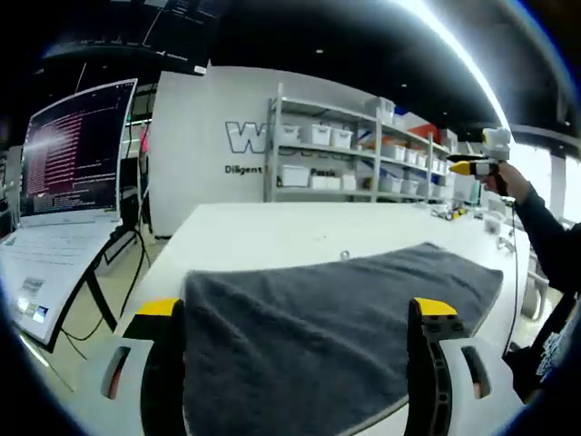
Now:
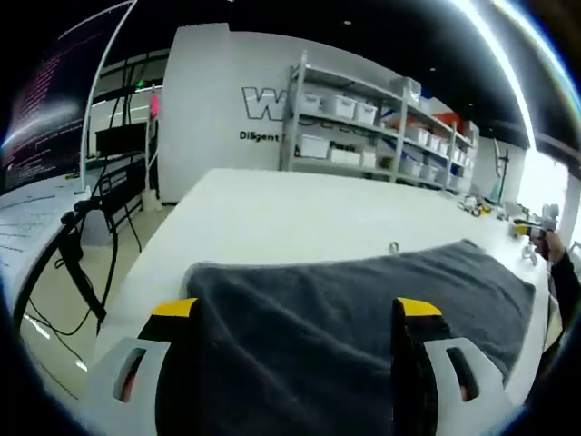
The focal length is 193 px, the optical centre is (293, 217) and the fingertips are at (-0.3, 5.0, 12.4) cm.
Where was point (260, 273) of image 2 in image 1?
[238, 277]
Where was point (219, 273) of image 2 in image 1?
[207, 278]
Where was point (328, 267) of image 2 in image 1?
[284, 270]
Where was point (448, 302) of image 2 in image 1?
[386, 292]
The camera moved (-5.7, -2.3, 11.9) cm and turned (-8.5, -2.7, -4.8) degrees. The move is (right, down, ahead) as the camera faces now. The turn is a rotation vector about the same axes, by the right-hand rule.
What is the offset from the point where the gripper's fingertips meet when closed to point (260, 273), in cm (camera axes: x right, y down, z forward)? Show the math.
Same point in image 1: (238, 277)
Lens distortion: too large to triangulate
Depth by eye ≈ 24.2 cm
Right of the camera ≈ -4.3 cm
Down from the camera ≈ 7.4 cm
Offset = (right, down, depth) - fingertips = (-4.3, 7.4, 24.2) - (-0.3, 5.0, 12.4) = (-4.0, 2.4, 11.8) cm
Between the fingers? no
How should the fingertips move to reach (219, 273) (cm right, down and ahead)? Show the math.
Same point in image 1: (207, 278)
Lens distortion: large, but it has little effect on this depth
Corrected for the turn = (207, 278) rotated by (8.5, 2.7, 4.8) degrees = (217, 240)
Parallax in y = 240 - 273 = -33 px
Pixels from centre = 240 - 217 = 23 px
Depth = (focal length × move down - pixels from centre × move ahead) / parallax = (193 × (-2.3) - 23 × 11.9) / (-33) = (-443.9 - 273.7) / (-33) = -717.6 / (-33) = 21.7 cm
Right of the camera ≈ -9.1 cm
Down from the camera ≈ 7.0 cm
Offset = (right, down, depth) - fingertips = (-9.1, 7.0, 21.7) - (-0.3, 5.0, 12.4) = (-8.8, 2.0, 9.3) cm
Between the fingers? no
